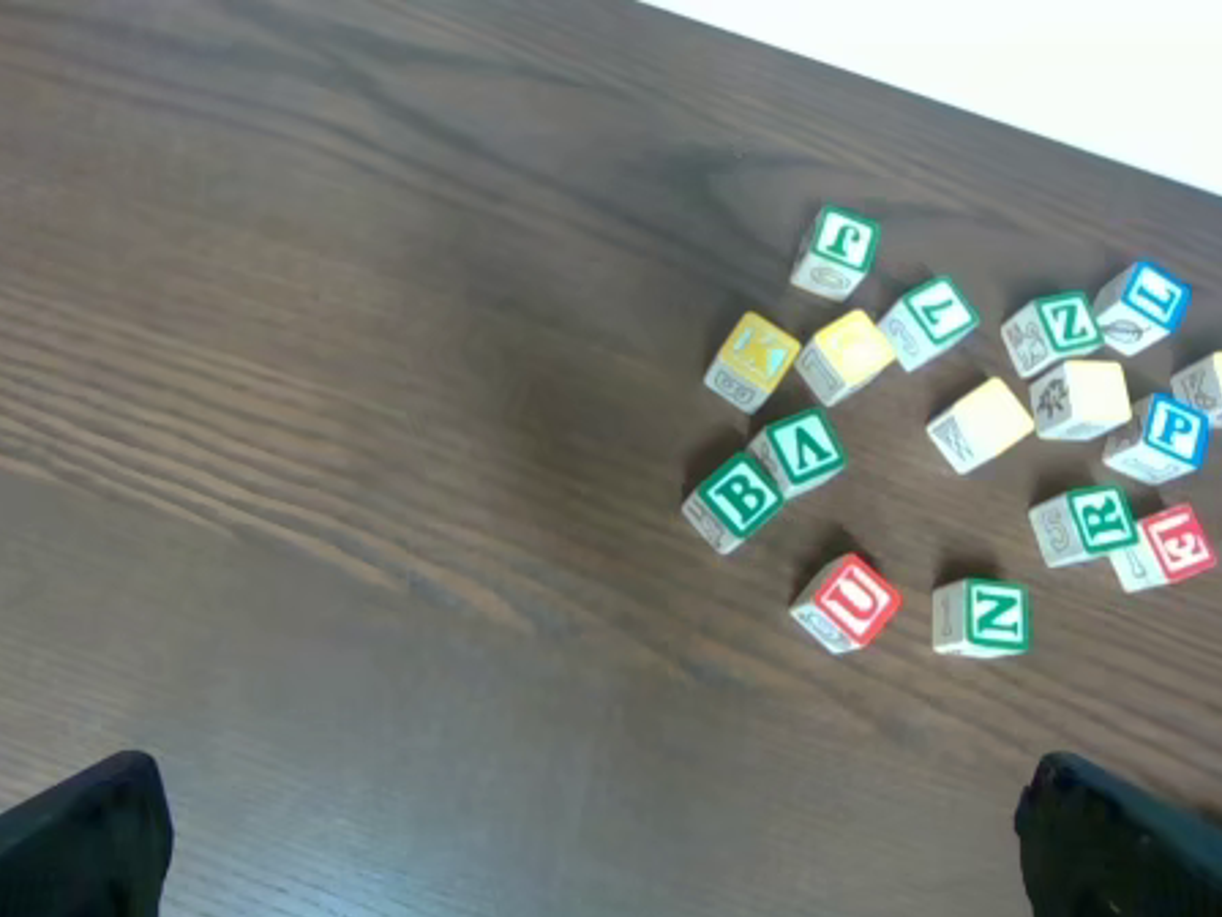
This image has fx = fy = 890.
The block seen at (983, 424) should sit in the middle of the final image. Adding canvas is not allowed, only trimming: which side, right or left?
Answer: left
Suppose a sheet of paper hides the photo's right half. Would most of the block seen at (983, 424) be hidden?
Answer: yes
